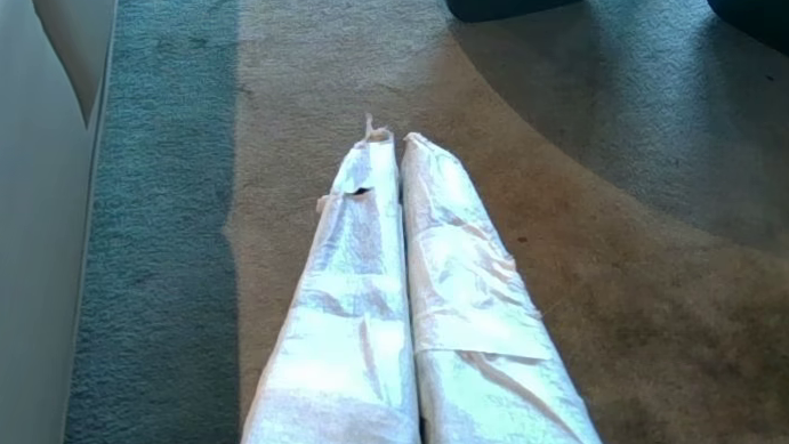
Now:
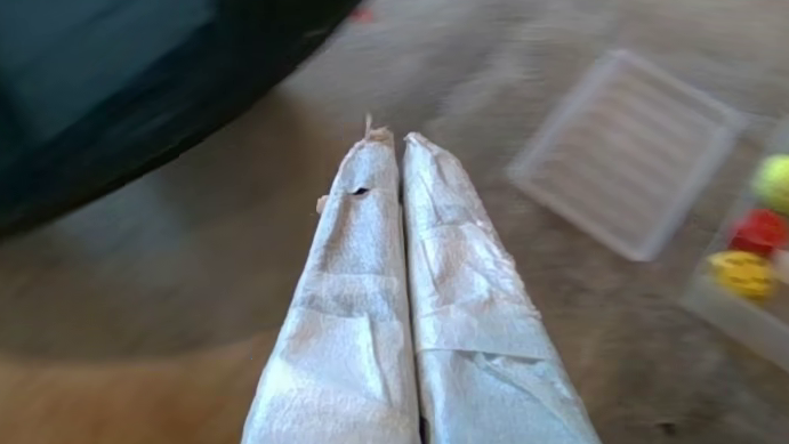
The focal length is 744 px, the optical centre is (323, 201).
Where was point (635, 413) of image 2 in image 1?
out of view
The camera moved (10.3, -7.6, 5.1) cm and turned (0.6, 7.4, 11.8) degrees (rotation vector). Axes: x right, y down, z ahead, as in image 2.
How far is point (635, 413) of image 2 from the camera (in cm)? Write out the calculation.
In image 1: out of view, so can't triangulate
Depth: about 76.2 cm
